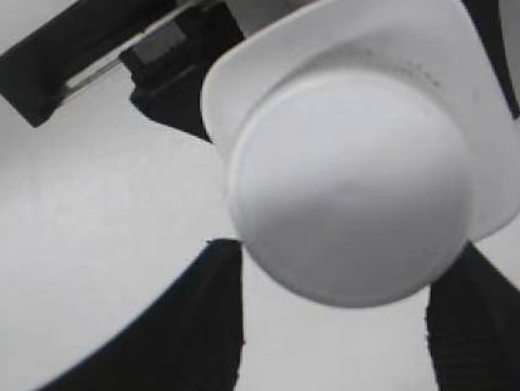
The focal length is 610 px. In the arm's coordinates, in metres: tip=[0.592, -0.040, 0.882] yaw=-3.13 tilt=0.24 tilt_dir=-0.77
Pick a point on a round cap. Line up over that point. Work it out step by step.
Round cap: pixel (347, 186)
Going straight down, the gripper lands at: (336, 280)
Error right in the image ~ 0.004 m
Error up in the image ~ 0.026 m
Image right, in the arm's axes = (cos(yaw), sin(yaw)) = (cos(-3.13), sin(-3.13)) = (-1.000, -0.012)
Image up, in the arm's axes = (-sin(yaw), cos(yaw)) = (0.012, -1.000)
Move = error right * image right + error up * image up = 0.004 * (-1.000, -0.012) + 0.026 * (0.012, -1.000) = (-0.004, -0.026) m
New position = tip + move = (0.592, -0.040) + (-0.004, -0.026) = (0.588, -0.066) m
Length of the move = sqrt((-0.004)**2 + (-0.026)**2) = 0.026 m
Already lined up (within 0.02 m)? 0.026 >= 0.02, so no
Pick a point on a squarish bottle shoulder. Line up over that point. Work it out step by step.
Squarish bottle shoulder: pixel (470, 87)
Going straight down, the gripper lands at: (336, 280)
Error right in the image ~ 0.023 m
Error up in the image ~ 0.038 m
Image right, in the arm's axes = (cos(yaw), sin(yaw)) = (cos(-3.13), sin(-3.13)) = (-1.000, -0.012)
Image up, in the arm's axes = (-sin(yaw), cos(yaw)) = (0.012, -1.000)
Move = error right * image right + error up * image up = 0.023 * (-1.000, -0.012) + 0.038 * (0.012, -1.000) = (-0.023, -0.038) m
New position = tip + move = (0.592, -0.040) + (-0.023, -0.038) = (0.569, -0.078) m
Length of the move = sqrt((-0.023)**2 + (-0.038)**2) = 0.044 m
Already lined up (within 0.02 m)? 0.044 >= 0.02, so no
